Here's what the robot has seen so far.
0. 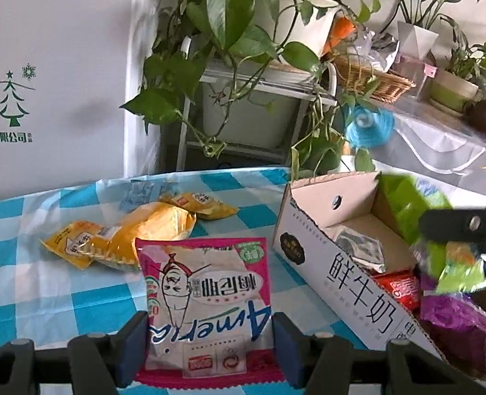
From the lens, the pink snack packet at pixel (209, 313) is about 12.6 cm away.
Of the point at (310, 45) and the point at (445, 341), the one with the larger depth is the point at (310, 45).
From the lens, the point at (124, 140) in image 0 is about 47.8 cm away.
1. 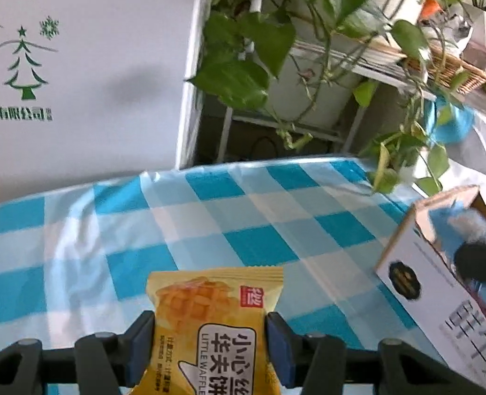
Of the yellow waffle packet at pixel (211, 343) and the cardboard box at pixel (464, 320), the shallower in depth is the yellow waffle packet.
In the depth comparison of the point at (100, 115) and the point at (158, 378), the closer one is the point at (158, 378).
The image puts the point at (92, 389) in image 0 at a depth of 6.2 cm.
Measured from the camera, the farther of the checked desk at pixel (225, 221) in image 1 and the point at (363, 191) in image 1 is the point at (363, 191) in image 1.
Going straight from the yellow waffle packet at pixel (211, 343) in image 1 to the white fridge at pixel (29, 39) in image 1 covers 35.8 cm.
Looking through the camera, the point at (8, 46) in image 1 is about 29.7 cm away.
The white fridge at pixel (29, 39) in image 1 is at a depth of 29.6 cm.
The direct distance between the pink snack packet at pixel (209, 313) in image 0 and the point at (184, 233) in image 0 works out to 26.1 cm.
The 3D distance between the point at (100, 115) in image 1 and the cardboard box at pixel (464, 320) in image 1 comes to 41.1 cm.
